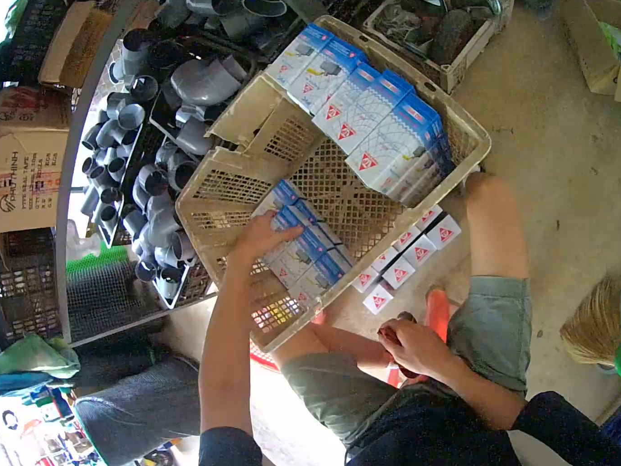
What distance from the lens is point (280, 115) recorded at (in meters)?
0.533

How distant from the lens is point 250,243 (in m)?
0.520

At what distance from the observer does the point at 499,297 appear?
1.046ft

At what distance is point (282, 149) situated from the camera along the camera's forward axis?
63.0cm

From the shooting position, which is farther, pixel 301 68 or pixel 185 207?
pixel 185 207

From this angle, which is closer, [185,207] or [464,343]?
[464,343]

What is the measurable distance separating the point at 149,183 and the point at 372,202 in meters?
0.769

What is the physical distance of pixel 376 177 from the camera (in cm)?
33.5

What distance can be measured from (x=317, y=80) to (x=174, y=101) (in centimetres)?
71.0

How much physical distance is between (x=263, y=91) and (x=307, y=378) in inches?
22.64

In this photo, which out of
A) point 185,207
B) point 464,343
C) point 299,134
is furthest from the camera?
point 299,134

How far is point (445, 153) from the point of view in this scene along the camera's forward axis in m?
0.400

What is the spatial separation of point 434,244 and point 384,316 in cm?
34.5

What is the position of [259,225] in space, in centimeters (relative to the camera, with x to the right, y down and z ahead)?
(-10.2, -1.5, 55.8)

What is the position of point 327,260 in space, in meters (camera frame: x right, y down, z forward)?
(0.033, 0.055, 0.547)

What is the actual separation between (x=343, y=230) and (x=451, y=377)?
1.304 ft

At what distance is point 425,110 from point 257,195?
19.56 inches

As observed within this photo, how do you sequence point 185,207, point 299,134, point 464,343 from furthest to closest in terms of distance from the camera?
point 299,134, point 185,207, point 464,343

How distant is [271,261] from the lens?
595 mm

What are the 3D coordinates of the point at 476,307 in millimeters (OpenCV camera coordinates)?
(248, 111, 351)

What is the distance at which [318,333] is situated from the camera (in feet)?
2.027

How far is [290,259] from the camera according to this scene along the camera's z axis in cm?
57.8
